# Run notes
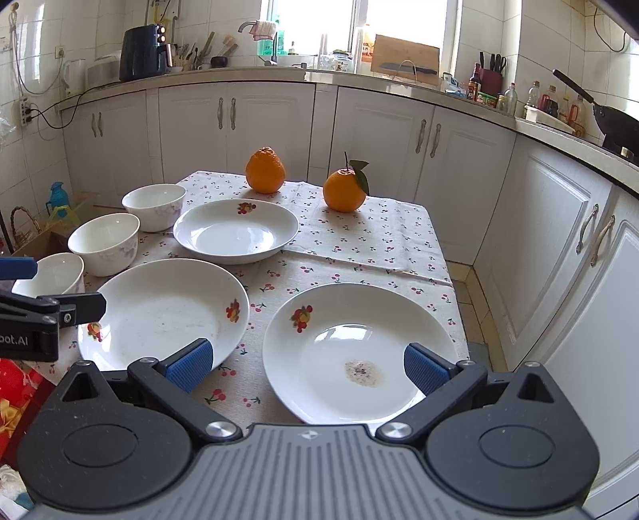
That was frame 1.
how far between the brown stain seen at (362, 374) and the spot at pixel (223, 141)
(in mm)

1232 mm.

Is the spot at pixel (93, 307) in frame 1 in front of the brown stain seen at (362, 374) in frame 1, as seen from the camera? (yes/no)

Yes.

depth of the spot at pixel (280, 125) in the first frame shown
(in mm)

1117 mm.

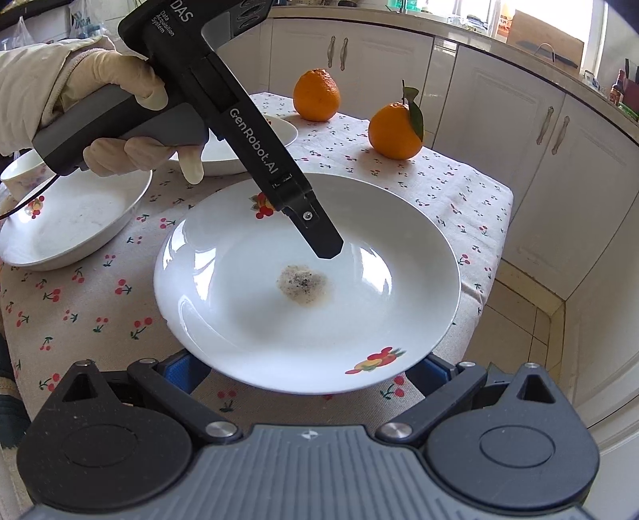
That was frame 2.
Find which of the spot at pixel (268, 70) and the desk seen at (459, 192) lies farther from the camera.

The spot at pixel (268, 70).

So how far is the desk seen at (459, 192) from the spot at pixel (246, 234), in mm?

287 mm.

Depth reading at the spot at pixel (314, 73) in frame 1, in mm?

937 mm.

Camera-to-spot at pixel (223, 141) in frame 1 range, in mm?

1194 mm.

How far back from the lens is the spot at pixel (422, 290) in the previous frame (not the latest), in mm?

386 mm.

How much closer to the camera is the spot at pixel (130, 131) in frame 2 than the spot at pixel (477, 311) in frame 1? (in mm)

1025 mm.

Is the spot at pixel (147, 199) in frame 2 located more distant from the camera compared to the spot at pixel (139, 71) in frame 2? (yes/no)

Yes.

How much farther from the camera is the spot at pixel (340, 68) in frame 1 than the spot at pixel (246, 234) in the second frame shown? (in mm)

1040 mm.

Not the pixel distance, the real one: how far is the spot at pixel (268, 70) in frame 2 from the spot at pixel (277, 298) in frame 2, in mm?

1433 mm.

